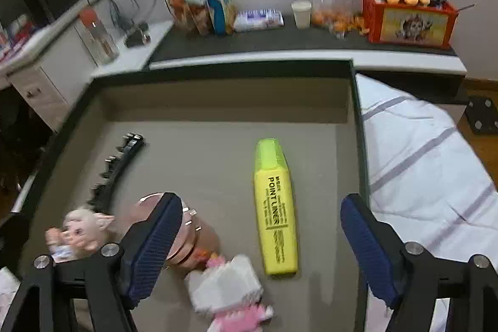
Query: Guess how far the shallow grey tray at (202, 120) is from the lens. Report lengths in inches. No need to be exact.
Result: 10
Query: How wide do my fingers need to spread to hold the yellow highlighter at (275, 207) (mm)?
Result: 25
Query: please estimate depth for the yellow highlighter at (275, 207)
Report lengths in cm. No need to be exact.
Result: 17
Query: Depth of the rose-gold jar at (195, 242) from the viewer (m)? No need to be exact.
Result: 0.14
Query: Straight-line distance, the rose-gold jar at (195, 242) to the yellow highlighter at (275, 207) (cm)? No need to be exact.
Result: 6
